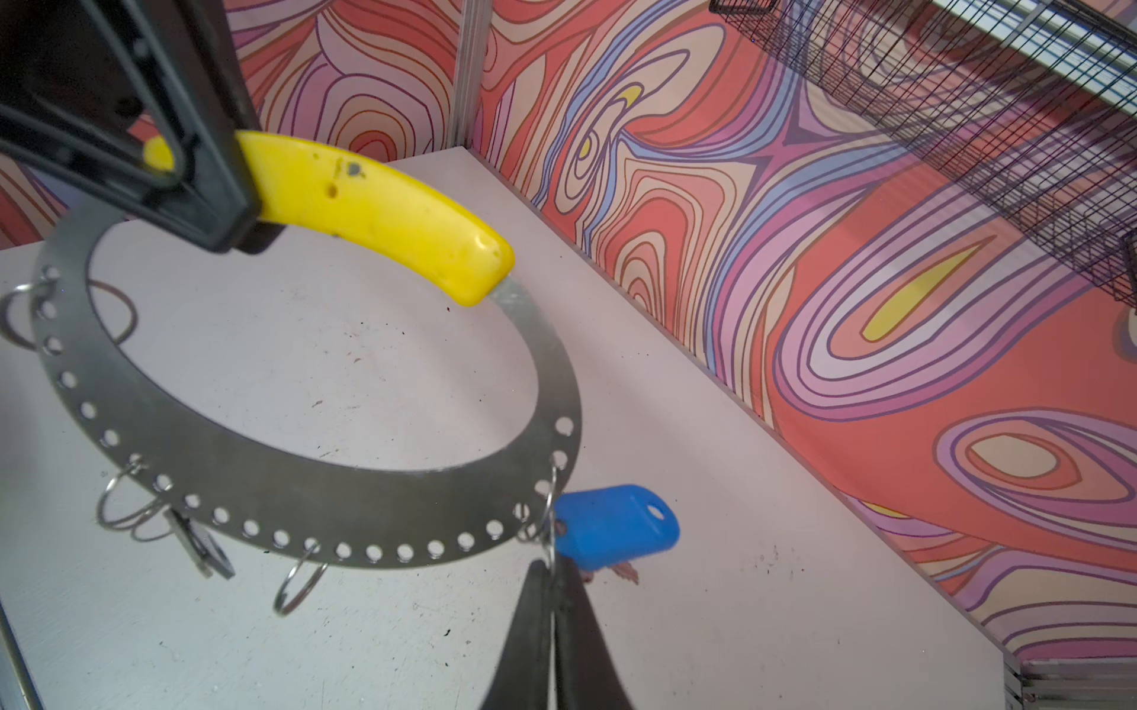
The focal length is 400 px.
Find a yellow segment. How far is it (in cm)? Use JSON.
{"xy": [329, 190], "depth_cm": 8.6}
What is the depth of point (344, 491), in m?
0.10
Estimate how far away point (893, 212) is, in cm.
45.1
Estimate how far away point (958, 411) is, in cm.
48.3
